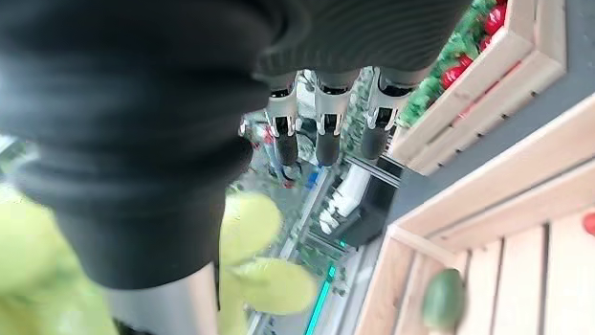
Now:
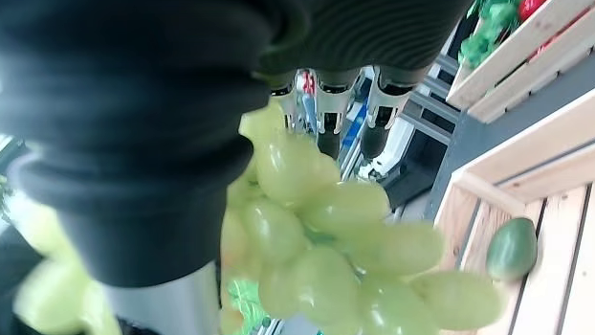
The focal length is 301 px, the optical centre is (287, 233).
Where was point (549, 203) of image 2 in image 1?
[473, 254]
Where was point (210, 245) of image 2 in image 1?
on the gripper
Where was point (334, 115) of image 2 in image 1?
on the gripper
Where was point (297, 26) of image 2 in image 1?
on the gripper
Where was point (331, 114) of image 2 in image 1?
on the gripper
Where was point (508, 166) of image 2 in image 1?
[434, 221]
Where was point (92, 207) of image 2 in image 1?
on the gripper
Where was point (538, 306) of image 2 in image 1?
out of view
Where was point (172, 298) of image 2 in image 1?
on the gripper
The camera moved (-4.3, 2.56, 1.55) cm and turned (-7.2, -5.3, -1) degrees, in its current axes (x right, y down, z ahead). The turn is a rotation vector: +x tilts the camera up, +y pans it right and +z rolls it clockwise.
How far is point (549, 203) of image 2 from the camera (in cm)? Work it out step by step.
In image 1: (473, 254)
Lens distortion: small
Corrected for the turn = (473, 254) rotated by (7.2, 5.3, 1) degrees = (513, 220)
Disparity in x = 513 - 549 = -36 px
Pixels from centre = 513 - 287 = 226 px
Depth = (focal length * move right - pixels from centre * move ahead) / disparity = (301 * (-4.3) - 226 * 1.55) / (-36) = (-1294.3 - 350.3) / (-36) = -1644.6 / (-36) = 45.7 cm
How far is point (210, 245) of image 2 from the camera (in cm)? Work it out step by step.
In image 1: it moves with the camera, so can't triangulate
Estimated depth ≈ 6.7 cm
